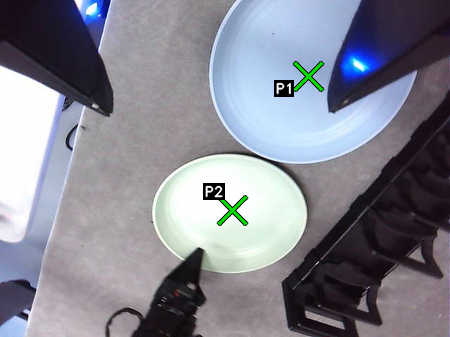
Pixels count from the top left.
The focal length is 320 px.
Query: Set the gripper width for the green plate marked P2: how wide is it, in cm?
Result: 20.4 cm
